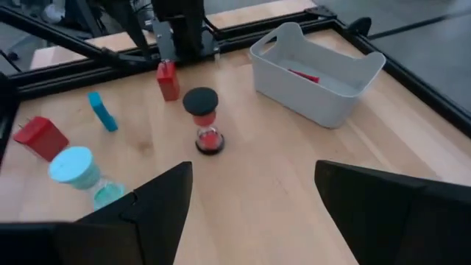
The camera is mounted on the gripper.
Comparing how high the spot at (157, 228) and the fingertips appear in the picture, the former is lower.
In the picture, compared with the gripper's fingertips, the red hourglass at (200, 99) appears higher.
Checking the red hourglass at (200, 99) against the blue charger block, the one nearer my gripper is the red hourglass.
